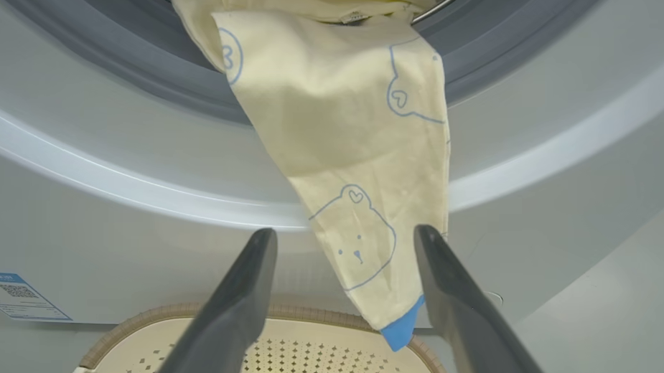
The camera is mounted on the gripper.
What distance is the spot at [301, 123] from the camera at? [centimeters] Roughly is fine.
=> 18 cm
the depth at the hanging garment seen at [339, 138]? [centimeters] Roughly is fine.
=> 19 cm
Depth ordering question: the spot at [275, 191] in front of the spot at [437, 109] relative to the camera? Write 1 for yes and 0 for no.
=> 0
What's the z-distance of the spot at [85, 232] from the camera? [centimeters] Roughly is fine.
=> 24 cm
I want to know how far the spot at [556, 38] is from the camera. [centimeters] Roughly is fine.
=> 16 cm
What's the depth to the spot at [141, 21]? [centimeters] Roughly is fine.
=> 17 cm
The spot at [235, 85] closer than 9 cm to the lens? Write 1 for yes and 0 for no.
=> 0
